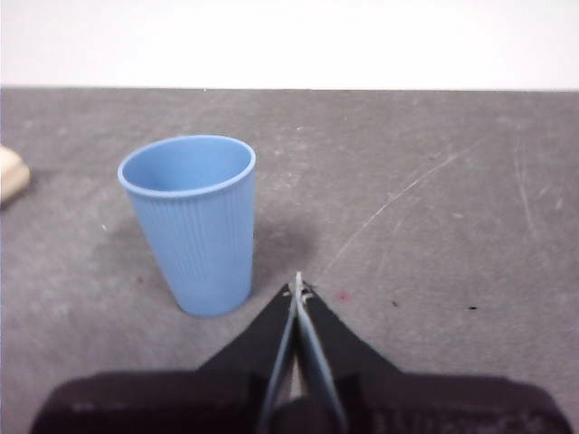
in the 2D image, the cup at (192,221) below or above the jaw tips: above
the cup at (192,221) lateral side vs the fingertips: left
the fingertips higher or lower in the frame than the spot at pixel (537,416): higher
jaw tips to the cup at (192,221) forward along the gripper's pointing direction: 0.10 m
